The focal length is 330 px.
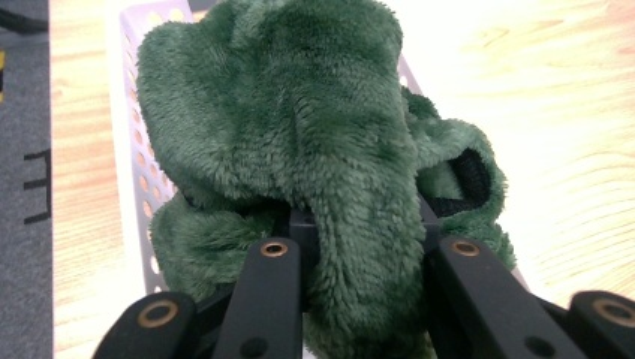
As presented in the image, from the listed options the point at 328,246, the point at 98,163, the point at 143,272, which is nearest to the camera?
the point at 328,246

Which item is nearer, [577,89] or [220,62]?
[220,62]

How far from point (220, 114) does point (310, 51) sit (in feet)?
0.10

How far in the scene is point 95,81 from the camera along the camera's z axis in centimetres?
25.7

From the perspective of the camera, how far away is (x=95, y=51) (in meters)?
0.27

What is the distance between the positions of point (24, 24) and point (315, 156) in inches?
53.57

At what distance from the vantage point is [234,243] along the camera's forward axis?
9.1 centimetres

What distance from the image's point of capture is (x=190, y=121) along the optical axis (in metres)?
0.09

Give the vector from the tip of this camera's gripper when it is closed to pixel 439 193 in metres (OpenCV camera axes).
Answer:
(0.033, -0.003, 0.000)

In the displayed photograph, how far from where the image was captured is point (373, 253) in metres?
0.07

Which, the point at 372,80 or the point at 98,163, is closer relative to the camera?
the point at 372,80

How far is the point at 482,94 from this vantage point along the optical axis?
0.29 metres

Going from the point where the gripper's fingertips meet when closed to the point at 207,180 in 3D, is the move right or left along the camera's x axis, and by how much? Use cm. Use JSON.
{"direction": "left", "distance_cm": 3.9}

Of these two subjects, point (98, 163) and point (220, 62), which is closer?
point (220, 62)

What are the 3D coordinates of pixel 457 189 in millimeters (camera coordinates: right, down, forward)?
(49, 3, 114)

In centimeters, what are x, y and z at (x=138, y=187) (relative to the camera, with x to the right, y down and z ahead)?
(-8.5, 0.4, 15.4)

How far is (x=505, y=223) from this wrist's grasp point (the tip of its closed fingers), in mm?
185

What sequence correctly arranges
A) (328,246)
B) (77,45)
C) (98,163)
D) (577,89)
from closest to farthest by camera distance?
(328,246)
(98,163)
(77,45)
(577,89)

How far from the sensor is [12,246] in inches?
30.84

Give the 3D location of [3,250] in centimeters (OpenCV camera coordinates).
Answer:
(-75.5, 17.0, 77.7)

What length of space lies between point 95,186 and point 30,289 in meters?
0.78

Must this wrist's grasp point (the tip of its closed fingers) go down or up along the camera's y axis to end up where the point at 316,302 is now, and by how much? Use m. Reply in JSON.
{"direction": "down", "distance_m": 0.020}

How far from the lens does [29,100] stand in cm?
93.3

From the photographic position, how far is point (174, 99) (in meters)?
0.09

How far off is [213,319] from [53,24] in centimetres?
33.3

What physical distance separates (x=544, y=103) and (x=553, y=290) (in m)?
0.17

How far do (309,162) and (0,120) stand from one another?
122.1cm
